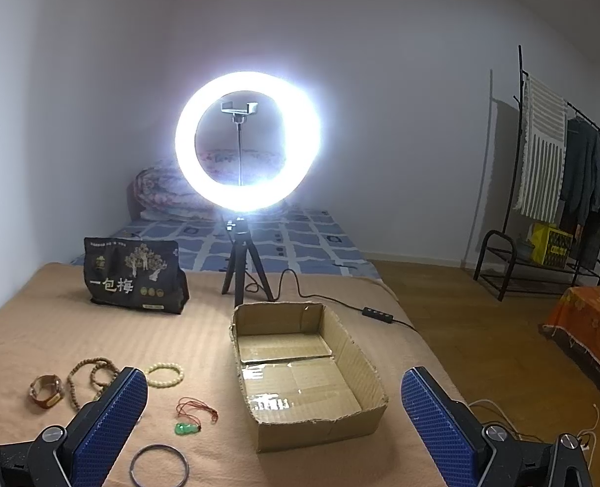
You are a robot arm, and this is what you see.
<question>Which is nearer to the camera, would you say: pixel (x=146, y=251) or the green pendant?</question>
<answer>the green pendant</answer>
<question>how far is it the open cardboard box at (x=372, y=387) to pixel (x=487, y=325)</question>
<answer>129.0 cm</answer>
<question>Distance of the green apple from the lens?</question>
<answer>not found</answer>
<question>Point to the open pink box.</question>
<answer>open pink box not found</answer>
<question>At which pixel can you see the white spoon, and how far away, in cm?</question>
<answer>not in view</answer>
